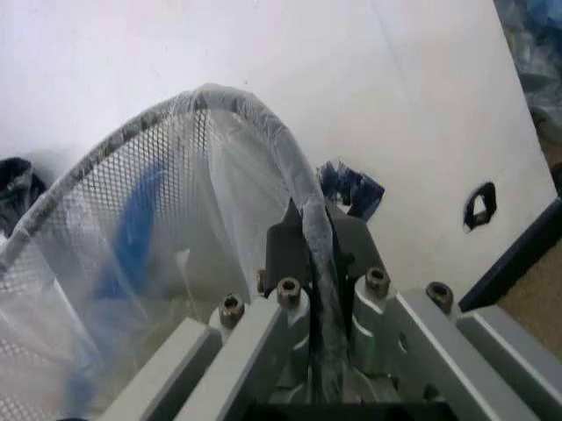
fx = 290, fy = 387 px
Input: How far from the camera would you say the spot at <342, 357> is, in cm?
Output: 9.4 cm.
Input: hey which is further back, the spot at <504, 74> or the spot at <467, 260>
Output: The spot at <467, 260>.
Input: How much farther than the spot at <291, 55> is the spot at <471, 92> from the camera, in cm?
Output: 5.4 cm.
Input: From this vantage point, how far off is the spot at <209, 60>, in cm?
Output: 30.5 cm.
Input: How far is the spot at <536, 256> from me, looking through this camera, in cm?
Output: 46.9 cm.
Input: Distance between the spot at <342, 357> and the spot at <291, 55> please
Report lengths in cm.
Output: 28.2 cm.
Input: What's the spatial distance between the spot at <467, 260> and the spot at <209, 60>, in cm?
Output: 44.9 cm.
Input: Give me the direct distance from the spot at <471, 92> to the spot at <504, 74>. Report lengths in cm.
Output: 5.1 cm.
